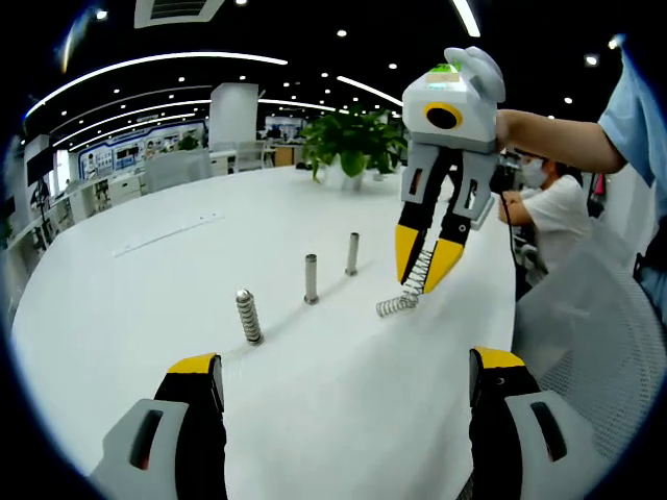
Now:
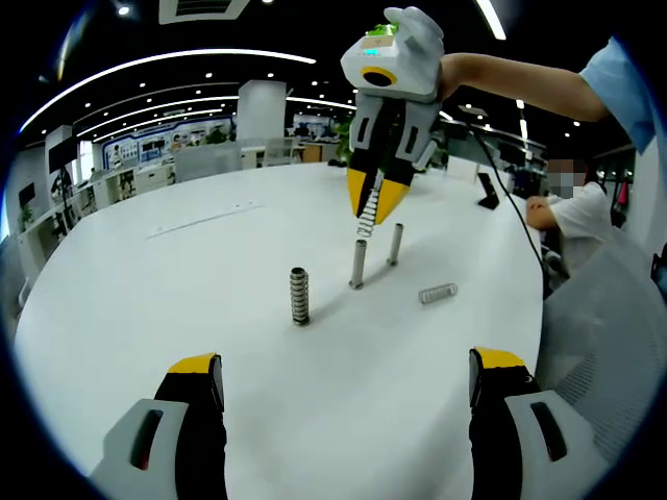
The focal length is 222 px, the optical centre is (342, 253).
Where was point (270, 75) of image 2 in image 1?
[242, 78]
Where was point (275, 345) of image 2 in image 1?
[232, 364]
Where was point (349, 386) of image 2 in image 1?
[303, 405]
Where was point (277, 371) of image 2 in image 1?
[234, 390]
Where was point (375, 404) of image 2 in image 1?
[329, 422]
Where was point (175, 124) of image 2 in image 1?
[149, 130]
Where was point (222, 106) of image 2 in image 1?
[195, 110]
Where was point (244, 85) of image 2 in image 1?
[216, 89]
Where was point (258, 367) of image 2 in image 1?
hidden
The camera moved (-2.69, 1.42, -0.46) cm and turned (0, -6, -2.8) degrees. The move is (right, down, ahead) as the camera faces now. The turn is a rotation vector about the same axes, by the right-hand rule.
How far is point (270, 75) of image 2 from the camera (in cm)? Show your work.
Match in image 1: (242, 78)
Lens distortion: too large to triangulate
Estimated depth ≈ 392.7 cm
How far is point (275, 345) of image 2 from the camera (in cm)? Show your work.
Match in image 1: (232, 364)
Lens distortion: too large to triangulate
Estimated depth ≈ 17.8 cm
